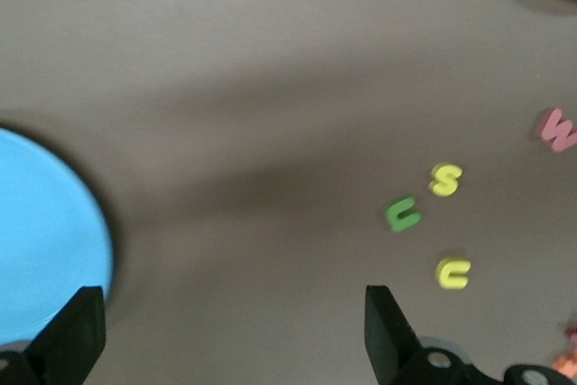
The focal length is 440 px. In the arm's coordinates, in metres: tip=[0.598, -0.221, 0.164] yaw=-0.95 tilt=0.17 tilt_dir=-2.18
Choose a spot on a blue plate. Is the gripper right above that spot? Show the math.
Blue plate: pixel (2, 231)
Going straight down, the gripper lands at: (236, 154)
Error right in the picture ≈ -0.175 m
Error up in the picture ≈ -0.049 m
Picture right, in the arm's axes = (cos(yaw), sin(yaw)) = (cos(-0.95), sin(-0.95)) = (0.582, -0.813)
Picture up, in the arm's axes = (-sin(yaw), cos(yaw)) = (0.813, 0.582)
Move = error right * picture right + error up * picture up = -0.175 * (0.582, -0.813) + (-0.049) * (0.813, 0.582) = (-0.142, 0.114) m
Goal = tip + move = (0.598, -0.221) + (-0.142, 0.114) = (0.456, -0.107) m
Distance to move = sqrt((-0.142)^2 + 0.114^2) = 0.182 m
Lined up (within 0.02 m)? 0.182 >= 0.02, so no
